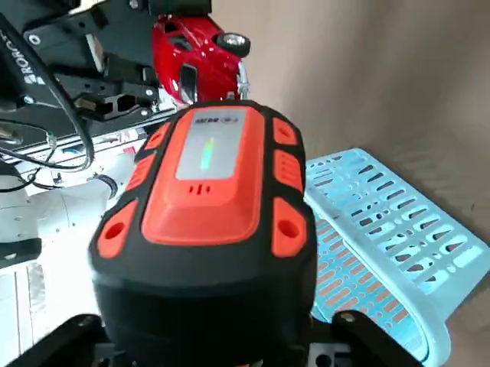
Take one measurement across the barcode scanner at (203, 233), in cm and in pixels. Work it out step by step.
Actual size ≈ 6.1 cm
Edges: (95, 233), (315, 233)
Size in the image = 315 - 95 = 220 px
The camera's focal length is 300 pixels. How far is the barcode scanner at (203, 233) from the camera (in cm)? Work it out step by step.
Depth = focal length · actual size / size in the image = 300 · 6.1 / 220 = 8.3 cm
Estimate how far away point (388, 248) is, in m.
0.35
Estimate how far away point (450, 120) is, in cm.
36.0
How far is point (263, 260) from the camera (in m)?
0.07
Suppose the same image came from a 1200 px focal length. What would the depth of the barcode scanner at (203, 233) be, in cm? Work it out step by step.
Depth = focal length · actual size / size in the image = 1200 · 6.1 / 220 = 33.3 cm
